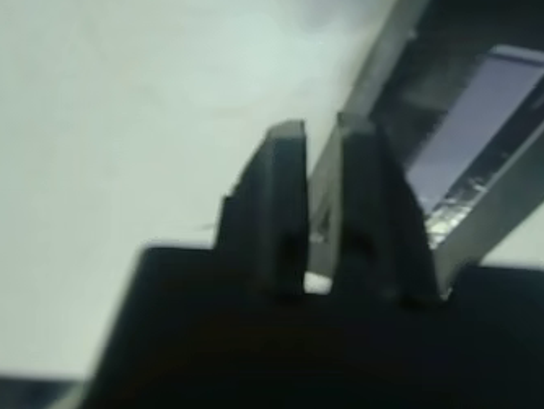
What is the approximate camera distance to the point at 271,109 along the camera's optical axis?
15.0 cm

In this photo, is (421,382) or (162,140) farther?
(162,140)

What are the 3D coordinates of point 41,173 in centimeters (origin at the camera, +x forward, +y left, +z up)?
(20.2, 9.2, 1.3)

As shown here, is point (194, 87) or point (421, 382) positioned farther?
point (194, 87)

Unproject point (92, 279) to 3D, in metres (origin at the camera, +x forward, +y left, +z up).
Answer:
(0.267, 0.094, -0.039)

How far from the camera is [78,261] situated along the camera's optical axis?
25.5 cm

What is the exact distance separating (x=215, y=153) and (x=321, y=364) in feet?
0.429

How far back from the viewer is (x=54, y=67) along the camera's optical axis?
15.6cm

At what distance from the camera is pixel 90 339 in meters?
0.335

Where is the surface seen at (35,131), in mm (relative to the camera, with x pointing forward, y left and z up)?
(182, 86, 27)

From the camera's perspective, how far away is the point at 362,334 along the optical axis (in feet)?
0.163

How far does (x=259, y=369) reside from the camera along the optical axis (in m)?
0.047

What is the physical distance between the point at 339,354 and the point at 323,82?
10.3 cm

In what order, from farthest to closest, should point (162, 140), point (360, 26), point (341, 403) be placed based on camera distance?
point (162, 140)
point (360, 26)
point (341, 403)

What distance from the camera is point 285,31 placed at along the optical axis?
0.127 m

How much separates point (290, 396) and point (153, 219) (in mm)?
175

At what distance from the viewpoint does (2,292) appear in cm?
29.9

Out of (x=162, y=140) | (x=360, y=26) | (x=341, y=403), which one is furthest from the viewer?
(x=162, y=140)

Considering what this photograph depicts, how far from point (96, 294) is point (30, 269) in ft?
0.119

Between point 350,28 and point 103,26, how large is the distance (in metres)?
0.071

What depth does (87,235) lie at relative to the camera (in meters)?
0.233

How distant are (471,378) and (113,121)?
15.0 cm
